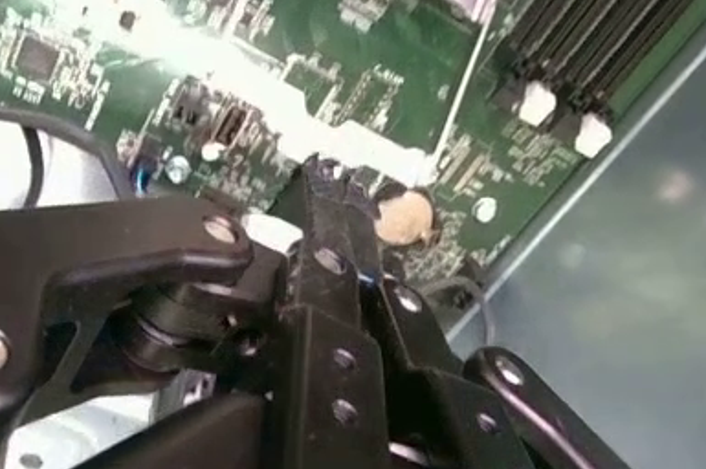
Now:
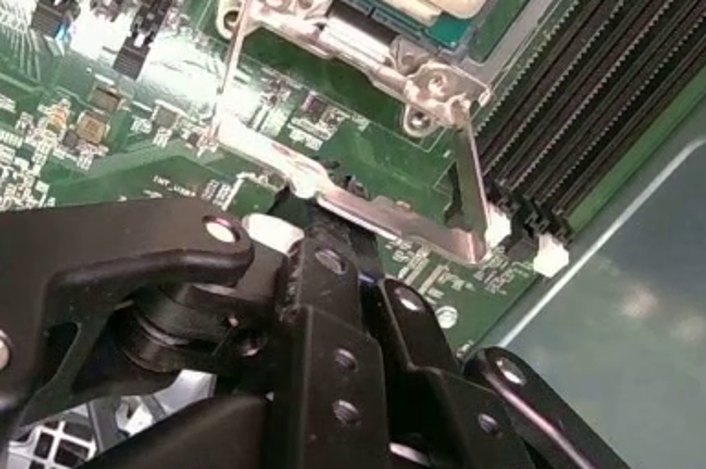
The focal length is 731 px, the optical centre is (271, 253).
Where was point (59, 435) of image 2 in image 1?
hidden
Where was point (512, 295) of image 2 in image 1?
[549, 188]
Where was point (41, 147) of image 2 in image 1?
[98, 28]
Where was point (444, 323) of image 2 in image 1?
[484, 215]
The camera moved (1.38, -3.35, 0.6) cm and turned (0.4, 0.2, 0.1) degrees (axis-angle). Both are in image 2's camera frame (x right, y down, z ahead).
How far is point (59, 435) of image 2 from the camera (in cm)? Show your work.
In image 1: hidden, so can't triangulate
Estimated depth ≈ 23.5 cm
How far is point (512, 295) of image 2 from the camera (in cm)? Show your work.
In image 1: (549, 188)
Lens distortion: small
With the camera's turn undone = (549, 188) rotated by (-0.4, -0.2, -0.1) degrees = (546, 193)
Shift in y = 193 - 295 = -102 px
Pixels from centre = 193 - 253 = -60 px
Depth = (focal length * move down - pixels from centre * move ahead) / shift = (731 * (-3.35) - (-60) * 0.6) / (-102) = (-2448.85 - (-36)) / (-102) = -2412.85 / (-102) = 23.7 cm
